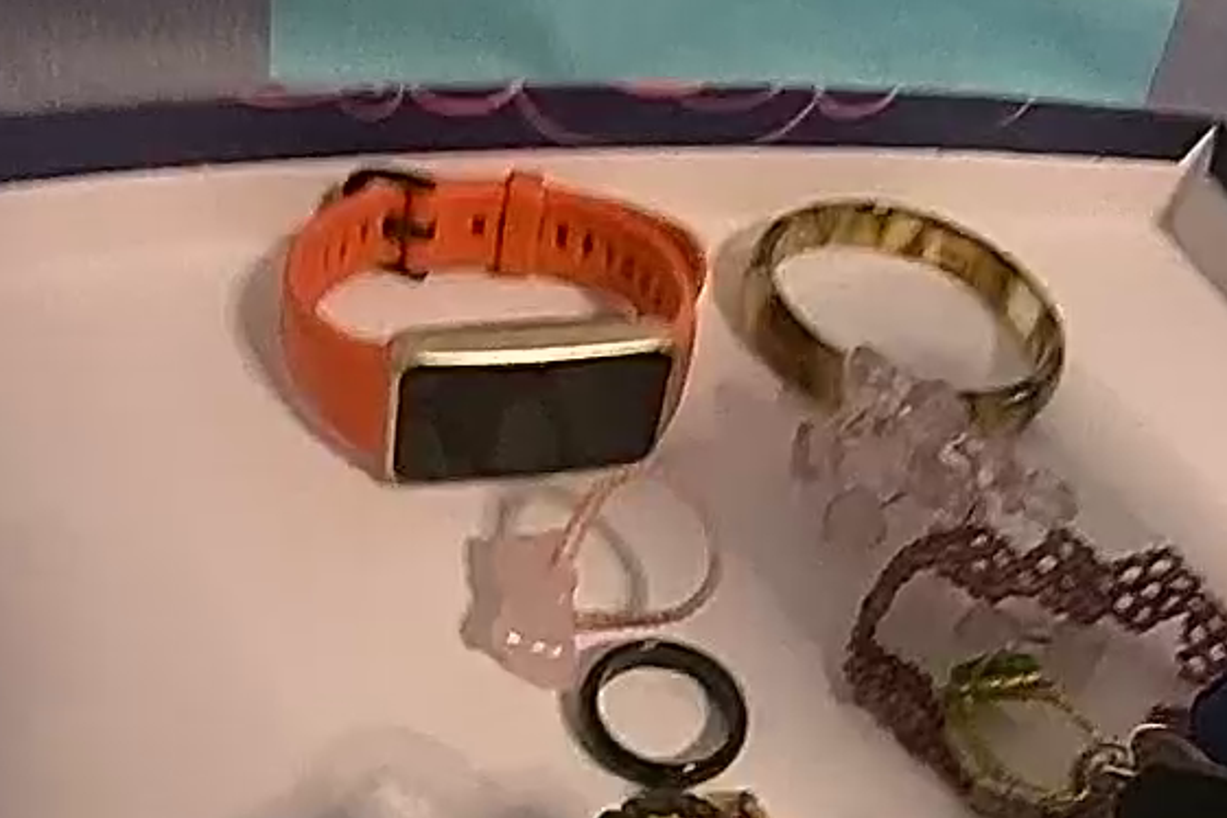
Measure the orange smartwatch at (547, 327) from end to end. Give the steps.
Real size ≈ 6.1 cm
Edge pixels: (280, 324), (693, 330)
Size in pixels = √((693 - 280)² + (330 - 324)²) = 413 px
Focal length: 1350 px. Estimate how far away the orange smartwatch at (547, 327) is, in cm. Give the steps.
Depth = focal length × real size / size in pixels = 1350 × 6.1 / 413 = 19.9 cm
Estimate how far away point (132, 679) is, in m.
0.163
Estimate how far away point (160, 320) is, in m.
0.208
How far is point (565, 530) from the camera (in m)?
0.188
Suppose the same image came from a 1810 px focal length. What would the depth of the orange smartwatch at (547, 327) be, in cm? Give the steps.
Depth = focal length × real size / size in pixels = 1810 × 6.1 / 413 = 26.7 cm
